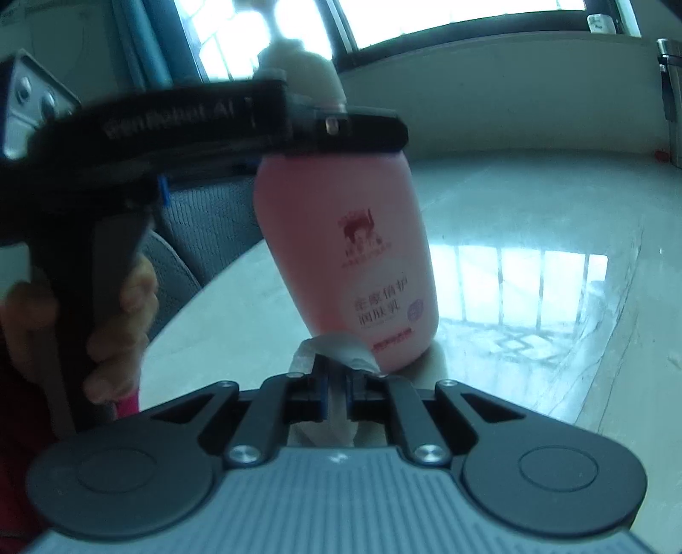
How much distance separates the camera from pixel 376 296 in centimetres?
17.5

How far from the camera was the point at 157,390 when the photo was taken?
1.084 feet

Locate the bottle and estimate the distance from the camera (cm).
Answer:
(350, 255), 16.1 cm

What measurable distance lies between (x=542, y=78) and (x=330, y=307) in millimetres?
665

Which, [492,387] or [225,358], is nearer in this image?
[492,387]

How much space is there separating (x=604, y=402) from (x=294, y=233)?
23.0cm

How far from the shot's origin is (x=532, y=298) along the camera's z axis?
0.863ft

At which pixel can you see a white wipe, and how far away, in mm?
[333,353], 127 mm

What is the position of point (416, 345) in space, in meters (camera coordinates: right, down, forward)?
(0.045, 0.035, 0.200)

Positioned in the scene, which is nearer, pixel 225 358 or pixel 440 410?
pixel 440 410

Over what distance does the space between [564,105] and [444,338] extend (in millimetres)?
596

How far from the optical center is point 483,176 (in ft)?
1.809

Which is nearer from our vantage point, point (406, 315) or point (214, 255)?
point (406, 315)

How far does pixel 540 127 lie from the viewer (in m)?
0.526

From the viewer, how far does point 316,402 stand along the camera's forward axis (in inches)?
3.53

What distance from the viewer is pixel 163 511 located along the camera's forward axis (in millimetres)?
36

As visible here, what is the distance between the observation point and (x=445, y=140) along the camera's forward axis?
0.677 m

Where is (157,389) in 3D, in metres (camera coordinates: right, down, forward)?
(-0.234, 0.123, 0.332)

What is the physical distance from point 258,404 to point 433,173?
0.672 m
